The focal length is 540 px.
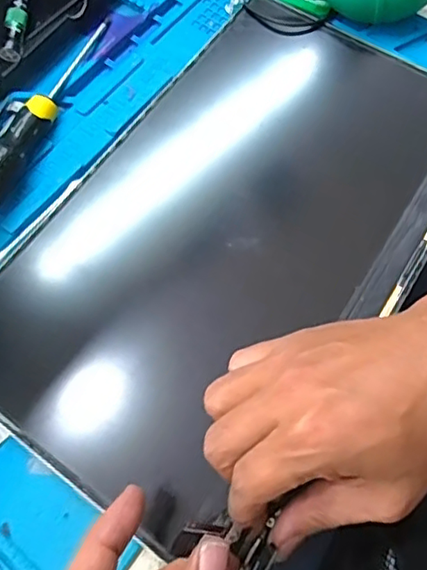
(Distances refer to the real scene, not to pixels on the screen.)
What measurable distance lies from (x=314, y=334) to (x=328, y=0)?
0.904ft

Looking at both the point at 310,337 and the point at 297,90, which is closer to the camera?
the point at 310,337

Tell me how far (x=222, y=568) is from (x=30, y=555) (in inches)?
4.55

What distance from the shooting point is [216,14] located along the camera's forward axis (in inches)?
16.90

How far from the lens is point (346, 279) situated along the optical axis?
130.2cm

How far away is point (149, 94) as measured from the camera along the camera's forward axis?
403 millimetres

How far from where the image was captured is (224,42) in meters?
0.915

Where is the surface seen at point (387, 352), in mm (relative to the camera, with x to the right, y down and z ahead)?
(82, 31, 254)

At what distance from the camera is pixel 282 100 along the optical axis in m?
1.040

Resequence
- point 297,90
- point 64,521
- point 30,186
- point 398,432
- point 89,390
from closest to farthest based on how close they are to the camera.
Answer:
1. point 398,432
2. point 64,521
3. point 30,186
4. point 297,90
5. point 89,390

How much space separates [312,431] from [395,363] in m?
0.049

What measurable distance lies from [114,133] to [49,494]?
23.0 cm

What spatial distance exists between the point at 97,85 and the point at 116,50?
3.6cm

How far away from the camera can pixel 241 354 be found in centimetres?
30.9

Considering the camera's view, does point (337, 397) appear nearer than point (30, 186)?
Yes

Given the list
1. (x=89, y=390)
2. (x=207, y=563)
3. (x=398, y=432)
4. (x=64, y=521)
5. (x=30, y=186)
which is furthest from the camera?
(x=89, y=390)

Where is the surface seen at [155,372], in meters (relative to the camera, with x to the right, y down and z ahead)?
(-0.125, 0.190, 1.311)

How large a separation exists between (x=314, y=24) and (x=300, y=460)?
331mm

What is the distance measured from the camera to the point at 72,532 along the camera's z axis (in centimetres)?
33.0

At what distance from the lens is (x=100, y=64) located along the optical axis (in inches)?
16.29

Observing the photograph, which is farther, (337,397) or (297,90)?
(297,90)

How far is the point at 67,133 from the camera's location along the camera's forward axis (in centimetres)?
40.2

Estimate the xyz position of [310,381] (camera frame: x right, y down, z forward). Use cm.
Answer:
(4.4, 4.3, 25.1)
